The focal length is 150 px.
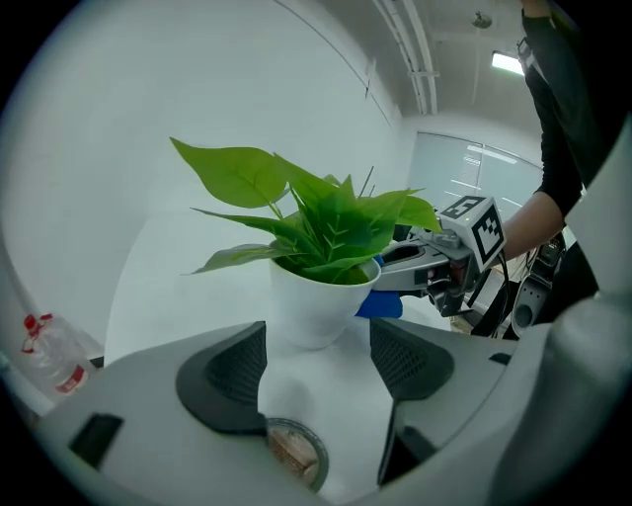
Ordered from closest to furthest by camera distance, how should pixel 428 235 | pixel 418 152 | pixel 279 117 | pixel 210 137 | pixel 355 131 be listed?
pixel 428 235, pixel 210 137, pixel 279 117, pixel 355 131, pixel 418 152

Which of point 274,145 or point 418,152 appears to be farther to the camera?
point 418,152

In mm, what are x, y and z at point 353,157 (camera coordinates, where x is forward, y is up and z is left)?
(1238, 892, -334)

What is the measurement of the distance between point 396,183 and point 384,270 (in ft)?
8.392

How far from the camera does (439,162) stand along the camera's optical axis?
1663 millimetres

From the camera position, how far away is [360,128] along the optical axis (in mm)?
1152

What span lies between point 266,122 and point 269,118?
2.9 centimetres

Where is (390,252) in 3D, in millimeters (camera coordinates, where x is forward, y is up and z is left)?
(212, 1, -110)

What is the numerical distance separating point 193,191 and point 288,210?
569 mm

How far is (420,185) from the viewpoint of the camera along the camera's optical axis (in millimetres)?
1924

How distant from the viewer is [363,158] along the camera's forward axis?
1.377m

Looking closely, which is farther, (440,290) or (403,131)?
(403,131)

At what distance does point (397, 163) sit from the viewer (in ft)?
6.653

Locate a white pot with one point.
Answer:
(318, 302)

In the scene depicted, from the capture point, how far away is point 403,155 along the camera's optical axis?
1.946 m

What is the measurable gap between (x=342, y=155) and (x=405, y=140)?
5.657 feet

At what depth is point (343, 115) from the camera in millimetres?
935

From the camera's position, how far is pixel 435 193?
1813 mm
